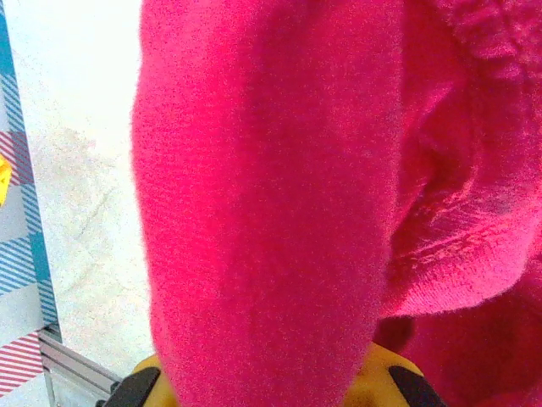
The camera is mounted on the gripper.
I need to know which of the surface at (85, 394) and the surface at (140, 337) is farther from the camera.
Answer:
the surface at (85, 394)
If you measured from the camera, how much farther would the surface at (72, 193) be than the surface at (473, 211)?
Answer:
34.7 centimetres
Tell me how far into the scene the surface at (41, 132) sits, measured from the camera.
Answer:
45.8 centimetres
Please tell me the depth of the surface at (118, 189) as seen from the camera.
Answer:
39.7 centimetres
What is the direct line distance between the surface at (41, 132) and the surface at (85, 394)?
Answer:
42.1 centimetres
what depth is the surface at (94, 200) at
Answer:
42.6 centimetres
